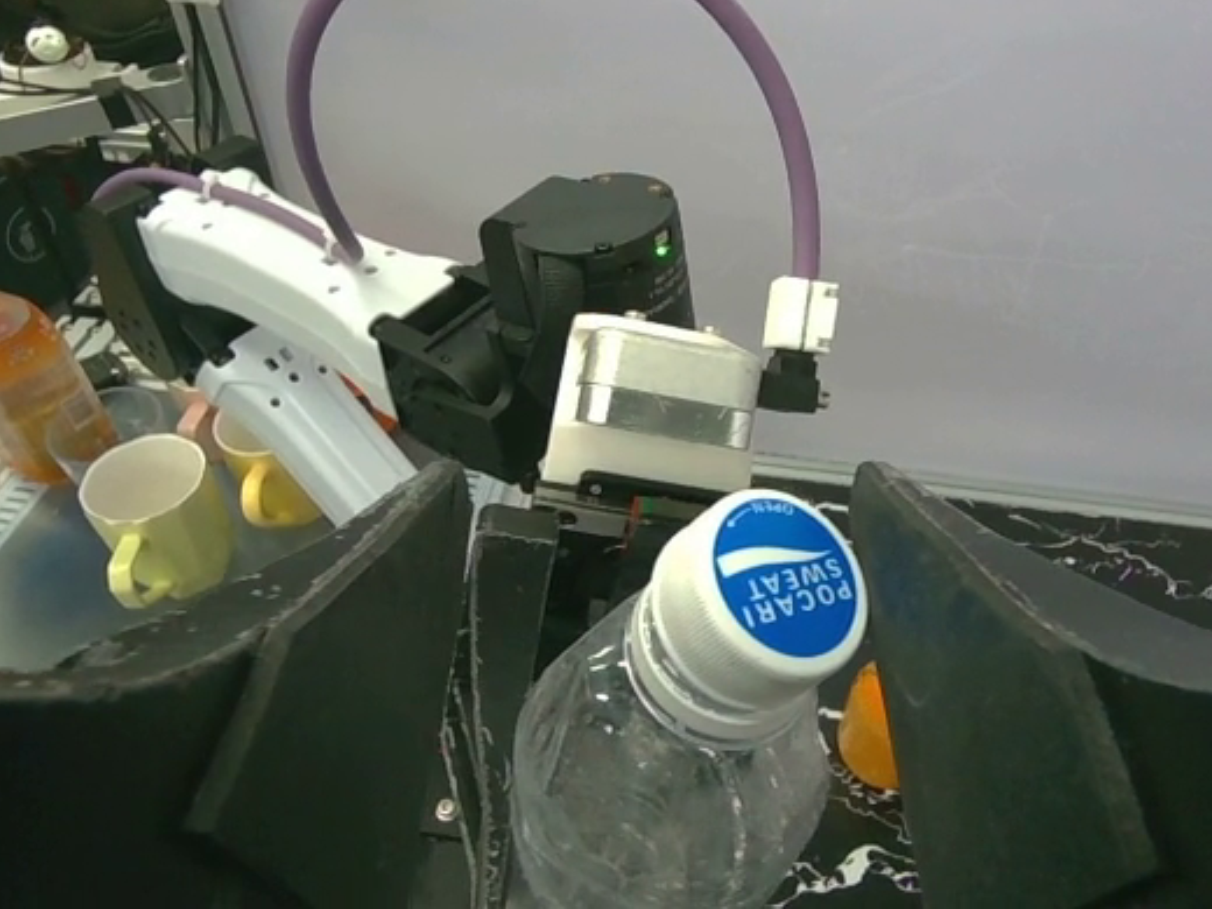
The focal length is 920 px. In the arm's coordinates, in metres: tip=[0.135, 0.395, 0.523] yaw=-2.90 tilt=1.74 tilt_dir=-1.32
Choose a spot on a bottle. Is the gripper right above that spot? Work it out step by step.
Bottle: at (670, 763)
Where the gripper would land: (642, 608)
Error right in the image ≈ 0.005 m
Error up in the image ≈ -0.026 m
Image right, in the arm's axes = (cos(yaw), sin(yaw)) = (cos(-2.90), sin(-2.90)) = (-0.971, -0.239)
Image up, in the arm's axes = (-sin(yaw), cos(yaw)) = (0.239, -0.971)
Move = error right · image right + error up · image up = 0.005 · (-0.971, -0.239) + (-0.026) · (0.239, -0.971) = (-0.011, 0.024) m
Goal = tip + move = (0.135, 0.395) + (-0.011, 0.024) = (0.124, 0.419) m
Distance to move = √((-0.011)² + 0.024²) = 0.026 m
Lined up (within 0.02 m)? 0.026 ≥ 0.02, so no
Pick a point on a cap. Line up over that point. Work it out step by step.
Cap: at (749, 618)
Where the gripper would land: (642, 608)
Error right in the image ≈ 0.014 m
Error up in the image ≈ -0.026 m
Image right, in the arm's axes = (cos(yaw), sin(yaw)) = (cos(-2.90), sin(-2.90)) = (-0.971, -0.239)
Image up, in the arm's axes = (-sin(yaw), cos(yaw)) = (0.239, -0.971)
Move = error right · image right + error up · image up = 0.014 · (-0.971, -0.239) + (-0.026) · (0.239, -0.971) = (-0.020, 0.022) m
Goal = tip + move = (0.135, 0.395) + (-0.020, 0.022) = (0.115, 0.417) m
Distance to move = √((-0.020)² + 0.022²) = 0.030 m
Lined up before the move (within 0.02 m)? 0.030 ≥ 0.02, so no
